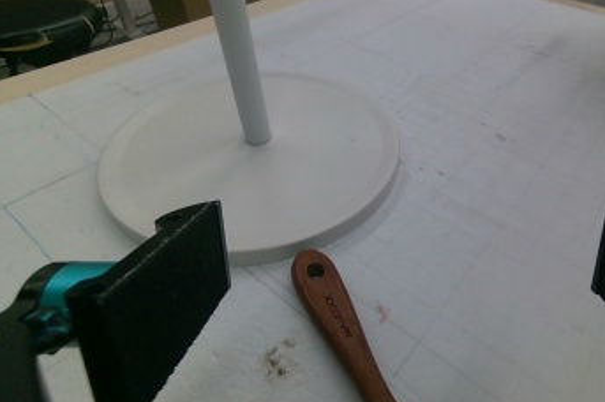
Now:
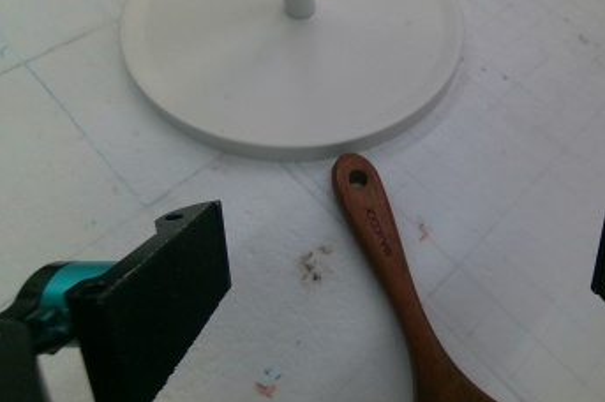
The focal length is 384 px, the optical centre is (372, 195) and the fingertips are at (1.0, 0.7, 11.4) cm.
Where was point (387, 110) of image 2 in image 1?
[338, 209]
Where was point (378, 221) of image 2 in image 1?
[336, 306]
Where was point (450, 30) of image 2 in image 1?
[388, 141]
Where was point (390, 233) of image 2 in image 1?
[349, 317]
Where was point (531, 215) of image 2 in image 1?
[481, 286]
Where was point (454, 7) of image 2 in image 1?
[389, 124]
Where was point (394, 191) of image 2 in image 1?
[351, 280]
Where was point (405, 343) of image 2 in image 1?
out of view
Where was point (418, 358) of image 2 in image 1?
out of view
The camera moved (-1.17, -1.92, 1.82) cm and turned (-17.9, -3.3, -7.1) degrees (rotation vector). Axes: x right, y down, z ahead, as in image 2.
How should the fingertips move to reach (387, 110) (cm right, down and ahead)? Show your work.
Same point in image 1: (338, 209)
Lens distortion: small
Without the rotation = (338, 209) rotated by (17.9, 3.3, 7.1) degrees = (366, 84)
Parallax in y = 84 - 110 = -26 px
Pixels from centre = 84 - 195 = -111 px
Depth = (focal length * move down - pixels from centre * move ahead) / parallax = (384 * (-1.92) - (-111) * 1.82) / (-26) = (-737.28 - (-202.02)) / (-26) = -535.26 / (-26) = 20.6 cm
Right of the camera = (x - centre x) * depth / focal length = (387 - 372) * 20.6 / 384 = 0.8 cm
Down from the camera = (y - centre y) * depth / focal length = (110 - 195) * 20.6 / 384 = -4.6 cm
Offset = (right, down, depth) - fingertips = (0.8, -4.6, 20.6) - (1.0, 0.7, 11.4) = (-0.2, -5.3, 9.2) cm
Between the fingers? no
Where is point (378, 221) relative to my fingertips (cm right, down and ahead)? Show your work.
Same point in image 1: (336, 306)
Lens distortion: small
Without the rotation = (336, 306) rotated by (17.9, 3.3, 7.1) degrees = (354, 179)
Parallax in y = 179 - 221 = -42 px
Pixels from centre = 179 - 195 = -16 px
Depth = (focal length * move down - pixels from centre * move ahead) / parallax = (384 * (-1.92) - (-16) * 1.82) / (-42) = (-737.28 - (-29.12)) / (-42) = -708.16 / (-42) = 16.9 cm
Right of the camera = (x - centre x) * depth / focal length = (378 - 372) * 16.9 / 384 = 0.3 cm
Down from the camera = (y - centre y) * depth / focal length = (221 - 195) * 16.9 / 384 = 1.1 cm
Offset = (right, down, depth) - fingertips = (0.3, 1.1, 16.9) - (1.0, 0.7, 11.4) = (-0.7, 0.4, 5.5) cm
Between the fingers? no
